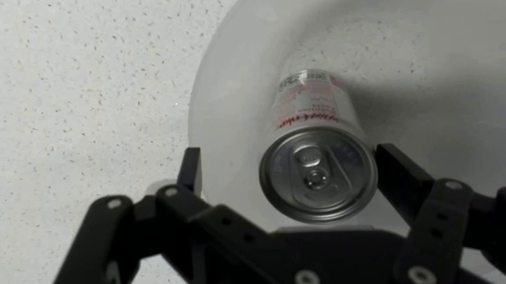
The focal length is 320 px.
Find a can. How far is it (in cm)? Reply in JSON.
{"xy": [317, 163], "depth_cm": 15.5}
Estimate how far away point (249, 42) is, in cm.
23.4
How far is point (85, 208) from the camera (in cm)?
32.0
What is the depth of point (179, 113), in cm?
26.6
